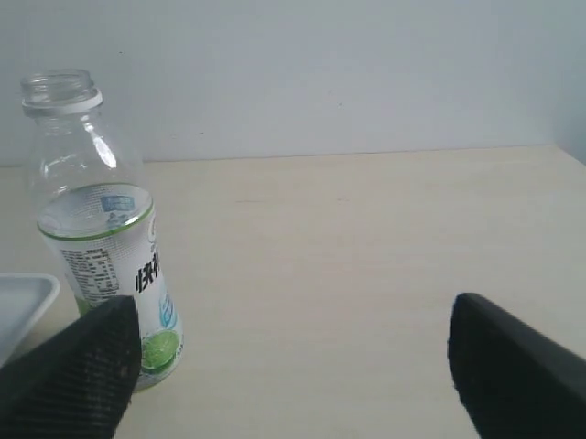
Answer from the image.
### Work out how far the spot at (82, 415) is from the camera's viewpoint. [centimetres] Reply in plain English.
The spot at (82, 415) has a depth from the camera of 8.1 cm.

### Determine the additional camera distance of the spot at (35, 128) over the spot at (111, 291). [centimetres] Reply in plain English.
The depth gap between the spot at (111, 291) and the farther spot at (35, 128) is 37.5 cm.

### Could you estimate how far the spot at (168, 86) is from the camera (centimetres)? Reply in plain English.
The camera sees the spot at (168, 86) at a depth of 63.3 cm.

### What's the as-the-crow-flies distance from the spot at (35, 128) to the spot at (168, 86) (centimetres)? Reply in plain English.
The real-world distance between the spot at (35, 128) and the spot at (168, 86) is approximately 21.0 cm.

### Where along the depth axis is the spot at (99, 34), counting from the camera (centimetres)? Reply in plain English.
Measured from the camera, the spot at (99, 34) is 58.7 cm away.

